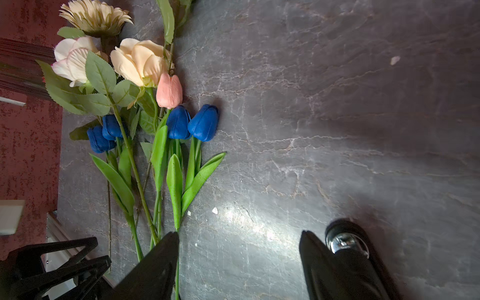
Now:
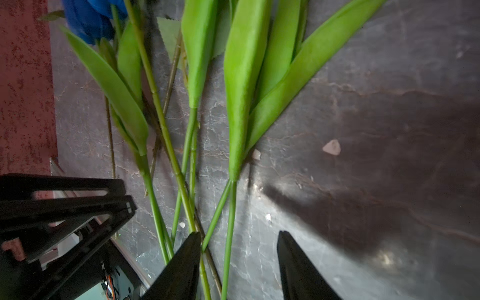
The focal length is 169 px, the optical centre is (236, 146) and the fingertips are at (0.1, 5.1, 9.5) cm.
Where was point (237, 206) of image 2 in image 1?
[182, 240]
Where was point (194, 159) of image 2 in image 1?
[159, 216]
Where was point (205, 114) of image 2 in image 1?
[165, 191]
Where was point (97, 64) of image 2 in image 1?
[107, 169]
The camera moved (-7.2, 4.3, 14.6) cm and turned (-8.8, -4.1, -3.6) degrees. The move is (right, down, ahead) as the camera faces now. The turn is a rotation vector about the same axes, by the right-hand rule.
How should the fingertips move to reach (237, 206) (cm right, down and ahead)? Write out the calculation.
Same point in image 1: (182, 240)
Lens distortion: small
Corrected for the turn = (182, 240) rotated by (8.8, 4.1, 3.6) degrees = (194, 204)
Parallax in x = 194 - 237 = -43 px
Pixels from centre = 194 - 236 = -42 px
Depth = (focal length × move right - pixels from centre × move ahead) / parallax = (169 × (-7.2) - (-42) × 14.6) / (-43) = (-1216.8 - (-613.2)) / (-43) = -603.6 / (-43) = 14.0 cm
Right of the camera ≈ 0.0 cm
Down from the camera ≈ 4.6 cm
Offset = (right, down, depth) - fingertips = (0.0, 4.6, 14.0) - (0.1, 5.1, 9.5) = (-0.1, -0.5, 4.5) cm
If I closed now, would that point be between the fingertips? no
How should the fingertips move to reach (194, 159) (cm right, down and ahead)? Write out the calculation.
Same point in image 1: (159, 216)
Lens distortion: small, but non-square pixels can throw off triangulation
Estimated depth ≈ 14.3 cm
Right of the camera = (x - centre x) × depth / focal length = (194 - 236) × 14.3 / 169 = -3.6 cm
Down from the camera = (y - centre y) × depth / focal length = (159 - 146) × 14.3 / 169 = 1.1 cm
Offset = (right, down, depth) - fingertips = (-3.6, 1.1, 14.3) - (0.1, 5.1, 9.5) = (-3.7, -4.0, 4.8) cm
If I closed now, would that point be between the fingertips? no
